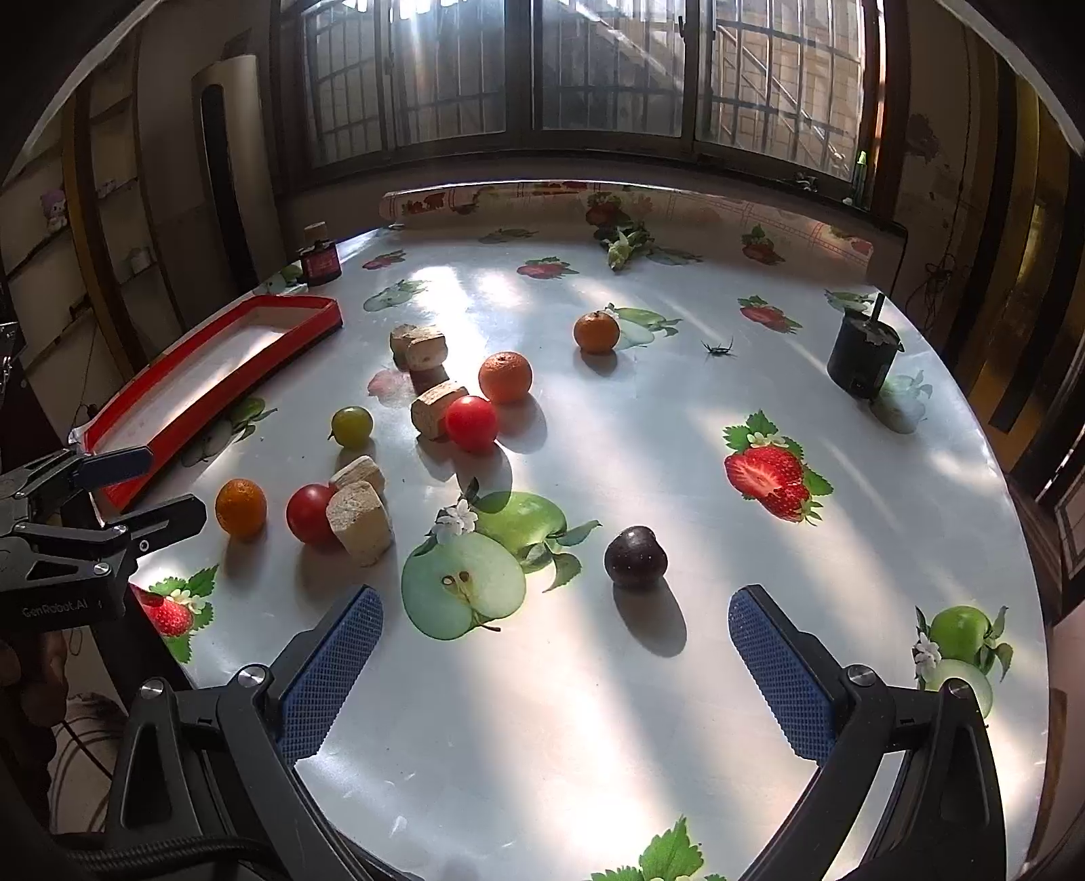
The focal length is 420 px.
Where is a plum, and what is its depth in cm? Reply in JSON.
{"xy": [636, 556], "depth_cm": 17.2}
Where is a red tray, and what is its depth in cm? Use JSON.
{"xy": [204, 400], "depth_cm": 25.2}
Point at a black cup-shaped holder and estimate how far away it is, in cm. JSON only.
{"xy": [860, 356], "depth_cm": 27.5}
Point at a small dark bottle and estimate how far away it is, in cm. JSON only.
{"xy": [321, 259], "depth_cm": 48.0}
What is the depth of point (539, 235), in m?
0.600
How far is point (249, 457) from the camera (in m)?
0.247
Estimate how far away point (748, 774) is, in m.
0.119
